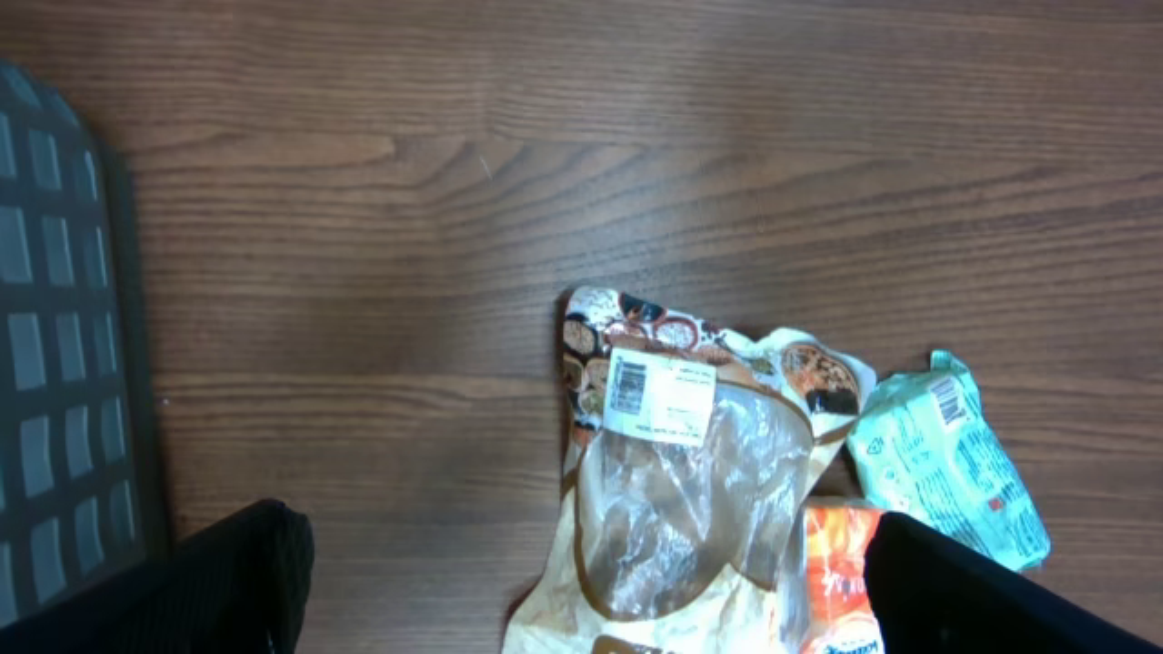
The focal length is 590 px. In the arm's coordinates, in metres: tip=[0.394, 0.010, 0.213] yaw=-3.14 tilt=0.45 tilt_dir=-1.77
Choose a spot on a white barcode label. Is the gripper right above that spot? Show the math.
White barcode label: at (660, 387)
Where the gripper would land: (541, 386)
Gap right in the picture ≈ 0.052 m
Gap up in the picture ≈ 0.004 m
Picture right, in the arm's axes = (cos(yaw), sin(yaw)) = (cos(-3.14), sin(-3.14)) = (-1.000, -0.002)
Picture up, in the arm's axes = (-sin(yaw), cos(yaw)) = (0.002, -1.000)
Move = gap right × picture right + gap up × picture up = 0.052 × (-1.000, -0.002) + 0.004 × (0.002, -1.000) = (-0.052, -0.004) m
New position = tip + move = (0.394, 0.010) + (-0.052, -0.004) = (0.342, 0.006) m
Distance to move = √((-0.052)² + (-0.004)²) = 0.052 m
Lined up (within 0.02 m)? 0.052 ≥ 0.02, so no
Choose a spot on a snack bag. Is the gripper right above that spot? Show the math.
Snack bag: at (934, 469)
Where the gripper would land: (541, 386)
Gap right in the picture ≈ 0.209 m
Gap up in the picture ≈ -0.043 m
Picture right, in the arm's axes = (cos(yaw), sin(yaw)) = (cos(-3.14), sin(-3.14)) = (-1.000, -0.002)
Picture up, in the arm's axes = (-sin(yaw), cos(yaw)) = (0.002, -1.000)
Move = gap right × picture right + gap up × picture up = 0.209 × (-1.000, -0.002) + (-0.043) × (0.002, -1.000) = (-0.209, 0.043) m
New position = tip + move = (0.394, 0.010) + (-0.209, 0.043) = (0.185, 0.053) m
Distance to move = √((-0.209)² + 0.043²) = 0.213 m
Lined up (within 0.02 m)? 0.213 ≥ 0.02, so no
